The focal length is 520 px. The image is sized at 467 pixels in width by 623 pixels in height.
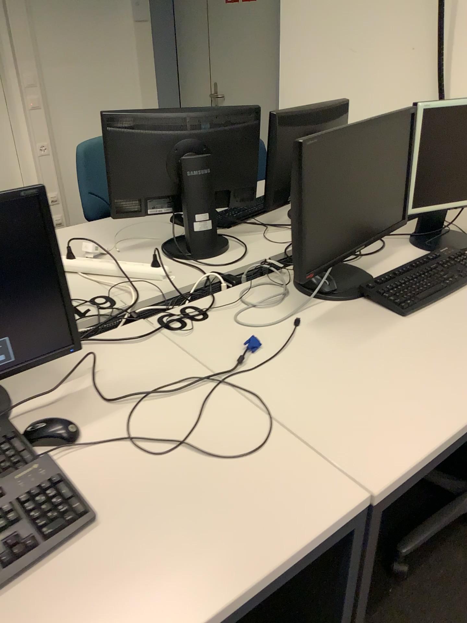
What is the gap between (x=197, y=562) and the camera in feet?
2.55

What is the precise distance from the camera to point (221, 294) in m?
1.57

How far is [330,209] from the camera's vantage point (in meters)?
1.38

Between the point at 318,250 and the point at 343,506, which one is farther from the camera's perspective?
the point at 318,250

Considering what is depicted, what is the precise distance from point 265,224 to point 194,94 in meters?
2.23

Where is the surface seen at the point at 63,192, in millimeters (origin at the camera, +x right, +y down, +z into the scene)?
(-1317, -875, 4020)

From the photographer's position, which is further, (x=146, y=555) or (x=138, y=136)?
(x=138, y=136)

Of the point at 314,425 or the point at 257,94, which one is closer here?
the point at 314,425

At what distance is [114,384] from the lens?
1.17 m

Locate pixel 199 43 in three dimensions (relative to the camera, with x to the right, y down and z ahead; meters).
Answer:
(-0.24, -1.87, 3.70)

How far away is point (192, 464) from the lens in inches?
37.6

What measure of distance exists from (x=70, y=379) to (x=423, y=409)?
30.8 inches

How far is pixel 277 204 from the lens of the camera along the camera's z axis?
209 centimetres

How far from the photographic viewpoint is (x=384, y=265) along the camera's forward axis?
5.54ft

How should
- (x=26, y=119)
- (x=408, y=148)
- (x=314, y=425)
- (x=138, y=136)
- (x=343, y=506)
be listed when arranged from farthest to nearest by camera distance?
(x=26, y=119), (x=138, y=136), (x=408, y=148), (x=314, y=425), (x=343, y=506)

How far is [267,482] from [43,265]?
0.61 m

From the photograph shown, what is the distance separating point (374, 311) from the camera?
144 cm

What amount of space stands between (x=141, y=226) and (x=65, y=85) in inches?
92.9

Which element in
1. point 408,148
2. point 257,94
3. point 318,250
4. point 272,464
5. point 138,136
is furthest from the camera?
point 257,94

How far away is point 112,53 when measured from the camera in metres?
3.93

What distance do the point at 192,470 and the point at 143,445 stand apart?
12cm

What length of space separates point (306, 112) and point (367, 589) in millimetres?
1648

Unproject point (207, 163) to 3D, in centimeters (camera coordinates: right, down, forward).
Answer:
(-9, -47, 173)
